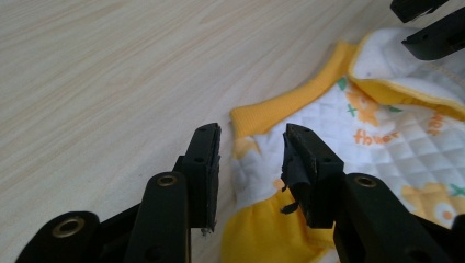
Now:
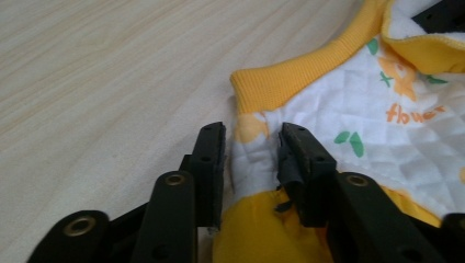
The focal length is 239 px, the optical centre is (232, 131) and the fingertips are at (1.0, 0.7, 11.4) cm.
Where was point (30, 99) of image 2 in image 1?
[75, 127]
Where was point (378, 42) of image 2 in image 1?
[346, 80]
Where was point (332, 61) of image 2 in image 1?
[310, 96]
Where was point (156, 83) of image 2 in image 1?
[171, 116]
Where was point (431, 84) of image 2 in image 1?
[391, 112]
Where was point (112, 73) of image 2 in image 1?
[136, 108]
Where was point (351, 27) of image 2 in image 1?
[325, 69]
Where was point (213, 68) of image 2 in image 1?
[216, 104]
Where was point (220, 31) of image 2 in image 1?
[222, 71]
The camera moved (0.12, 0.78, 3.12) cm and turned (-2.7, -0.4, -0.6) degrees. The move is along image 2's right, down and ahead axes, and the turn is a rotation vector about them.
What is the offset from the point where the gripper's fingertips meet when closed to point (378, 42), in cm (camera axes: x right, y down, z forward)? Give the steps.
Same point in image 1: (346, 80)
Lens distortion: small
Without the rotation = (346, 80) rotated by (2.7, 0.4, 0.6) degrees = (350, 69)
Parallax in x = 350 - 378 = -28 px
Pixels from centre = 350 - 232 = 118 px
Depth = (focal length * move right - pixels from centre * move ahead) / parallax = (239 * 0.12 - 118 * 3.12) / (-28) = (28.68 - 368.16) / (-28) = -339.48 / (-28) = 12.1 cm
Right of the camera = (x - centre x) * depth / focal length = (378 - 232) * 12.1 / 239 = 7.4 cm
Down from the camera = (y - centre y) * depth / focal length = (42 - 131) * 12.1 / 239 = -4.5 cm
From the fingertips = (right, down, depth) - fingertips = (7.4, -4.5, 12.1) - (1.0, 0.7, 11.4) = (6.4, -5.2, 0.7) cm
Between the fingers? no
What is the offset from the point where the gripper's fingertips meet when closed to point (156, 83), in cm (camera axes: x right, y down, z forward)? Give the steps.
Same point in image 1: (171, 116)
Lens distortion: small
Without the rotation = (171, 116) rotated by (2.7, 0.4, 0.6) degrees = (173, 104)
Parallax in y = 104 - 83 = 21 px
Pixels from centre = 104 - 131 = -27 px
Depth = (focal length * move down - pixels from centre * move ahead) / parallax = (239 * 0.78 - (-27) * 3.12) / 21 = (186.42 - (-84.24)) / 21 = 270.66 / 21 = 12.9 cm
Right of the camera = (x - centre x) * depth / focal length = (156 - 232) * 12.9 / 239 = -4.1 cm
Down from the camera = (y - centre y) * depth / focal length = (83 - 131) * 12.9 / 239 = -2.6 cm
From the fingertips = (right, down, depth) - fingertips = (-4.1, -2.6, 12.9) - (1.0, 0.7, 11.4) = (-5.1, -3.3, 1.5) cm
Between the fingers? no
